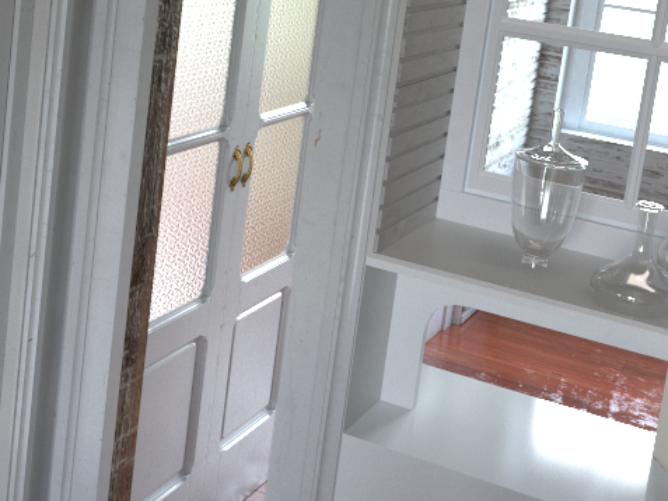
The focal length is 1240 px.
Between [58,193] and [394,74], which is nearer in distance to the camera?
[394,74]

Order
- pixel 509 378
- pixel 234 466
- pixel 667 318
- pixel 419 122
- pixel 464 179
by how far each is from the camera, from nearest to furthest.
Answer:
pixel 667 318 < pixel 419 122 < pixel 464 179 < pixel 234 466 < pixel 509 378

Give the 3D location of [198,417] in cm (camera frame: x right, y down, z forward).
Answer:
(-37, 44, 341)

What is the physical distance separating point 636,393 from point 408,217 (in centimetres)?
297

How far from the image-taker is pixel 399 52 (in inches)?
84.9

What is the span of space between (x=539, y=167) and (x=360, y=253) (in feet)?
1.15

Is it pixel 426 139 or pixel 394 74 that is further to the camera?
pixel 426 139

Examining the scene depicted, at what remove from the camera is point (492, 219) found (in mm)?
2507

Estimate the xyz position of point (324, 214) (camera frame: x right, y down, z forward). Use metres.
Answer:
(-0.02, -0.07, 2.28)

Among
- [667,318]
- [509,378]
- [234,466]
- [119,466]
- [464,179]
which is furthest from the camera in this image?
[509,378]

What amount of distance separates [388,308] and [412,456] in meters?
0.29

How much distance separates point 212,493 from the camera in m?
3.61

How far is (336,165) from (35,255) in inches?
24.6

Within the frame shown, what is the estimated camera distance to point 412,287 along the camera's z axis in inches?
96.7

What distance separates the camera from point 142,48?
2.36 meters

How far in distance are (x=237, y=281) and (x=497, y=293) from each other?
1353mm

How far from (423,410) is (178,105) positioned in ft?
3.07

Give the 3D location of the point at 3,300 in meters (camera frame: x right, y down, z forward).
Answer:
(-0.65, 0.10, 2.42)

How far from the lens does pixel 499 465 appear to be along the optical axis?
7.69 ft

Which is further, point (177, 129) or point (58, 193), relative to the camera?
point (177, 129)

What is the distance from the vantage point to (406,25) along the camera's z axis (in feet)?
7.04

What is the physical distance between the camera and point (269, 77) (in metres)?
3.35

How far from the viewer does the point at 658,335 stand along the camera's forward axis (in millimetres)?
2097
